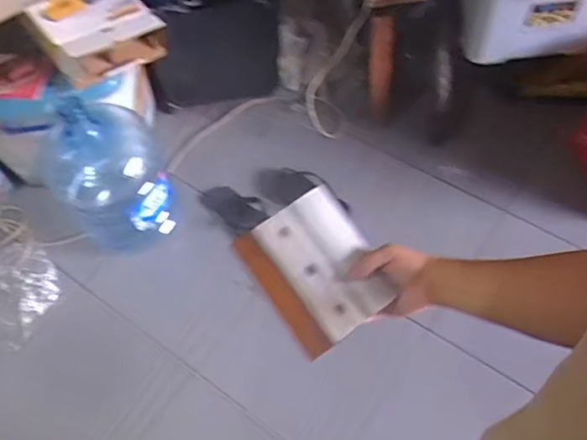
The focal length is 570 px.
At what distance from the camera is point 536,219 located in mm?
1624

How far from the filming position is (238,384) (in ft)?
4.493

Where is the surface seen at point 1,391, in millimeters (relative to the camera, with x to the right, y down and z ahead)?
(-702, 412, 1376)

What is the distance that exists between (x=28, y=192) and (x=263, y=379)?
2.997ft

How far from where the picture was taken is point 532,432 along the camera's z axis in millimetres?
285

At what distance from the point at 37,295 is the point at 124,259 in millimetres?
237

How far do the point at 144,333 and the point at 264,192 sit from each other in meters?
0.497

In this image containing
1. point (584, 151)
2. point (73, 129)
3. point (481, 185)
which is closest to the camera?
point (73, 129)

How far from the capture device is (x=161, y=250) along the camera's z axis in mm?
1591

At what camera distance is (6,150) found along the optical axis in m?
1.535

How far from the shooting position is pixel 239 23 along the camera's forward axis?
1.625m

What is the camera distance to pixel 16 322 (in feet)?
4.757

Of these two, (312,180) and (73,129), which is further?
(312,180)

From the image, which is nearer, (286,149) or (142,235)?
(142,235)

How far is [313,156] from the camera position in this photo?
68.31 inches

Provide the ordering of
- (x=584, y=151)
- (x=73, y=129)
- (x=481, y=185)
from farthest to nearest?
(x=481, y=185)
(x=584, y=151)
(x=73, y=129)

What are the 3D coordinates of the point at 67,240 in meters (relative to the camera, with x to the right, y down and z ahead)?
(-0.633, 0.058, 1.605)

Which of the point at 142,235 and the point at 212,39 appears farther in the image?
the point at 212,39

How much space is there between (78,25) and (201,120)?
0.589 m

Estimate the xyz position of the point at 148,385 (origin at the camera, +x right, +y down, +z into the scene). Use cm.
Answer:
(-34.9, 39.6, 137.7)

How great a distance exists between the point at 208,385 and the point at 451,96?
1.055 m

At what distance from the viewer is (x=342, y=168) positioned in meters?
1.752

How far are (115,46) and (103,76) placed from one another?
7.7 centimetres
